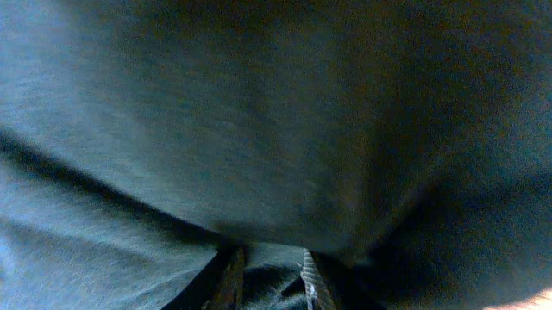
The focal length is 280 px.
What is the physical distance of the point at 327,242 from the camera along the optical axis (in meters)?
0.09

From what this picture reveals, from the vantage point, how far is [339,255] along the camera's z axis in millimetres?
91

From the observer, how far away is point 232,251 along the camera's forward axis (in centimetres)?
8.6

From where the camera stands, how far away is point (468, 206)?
78 millimetres

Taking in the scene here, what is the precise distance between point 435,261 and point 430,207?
0.02 metres

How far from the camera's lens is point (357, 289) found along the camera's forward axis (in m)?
0.06

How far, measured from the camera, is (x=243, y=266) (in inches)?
3.83

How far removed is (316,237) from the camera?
0.09m

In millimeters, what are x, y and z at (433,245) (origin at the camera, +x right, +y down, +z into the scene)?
(49, 28, 85)

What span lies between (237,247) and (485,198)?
7.4 centimetres

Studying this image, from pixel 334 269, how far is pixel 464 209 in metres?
0.04

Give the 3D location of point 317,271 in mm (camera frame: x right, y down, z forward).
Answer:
(12, 32, 76)

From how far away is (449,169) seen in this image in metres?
0.08

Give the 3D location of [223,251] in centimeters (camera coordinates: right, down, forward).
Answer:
(-1.4, 2.9, 8.1)

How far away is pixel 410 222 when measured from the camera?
86mm
